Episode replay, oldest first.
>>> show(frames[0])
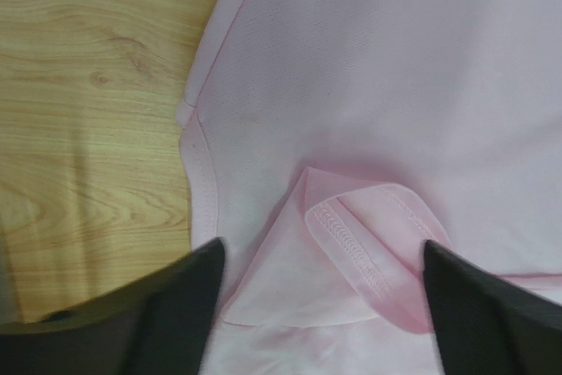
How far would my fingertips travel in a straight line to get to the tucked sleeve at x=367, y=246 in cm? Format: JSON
{"result_cm": 8.6}
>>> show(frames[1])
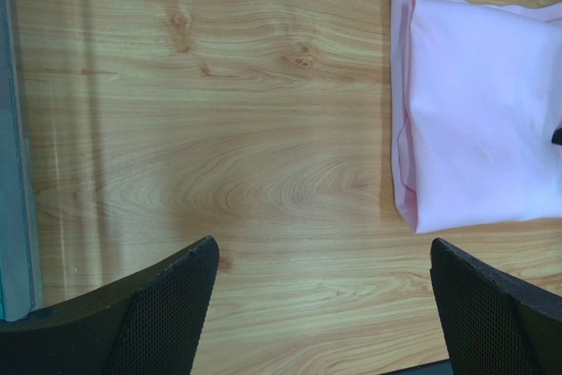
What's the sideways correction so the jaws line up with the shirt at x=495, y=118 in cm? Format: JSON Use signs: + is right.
{"right_cm": 15.3}
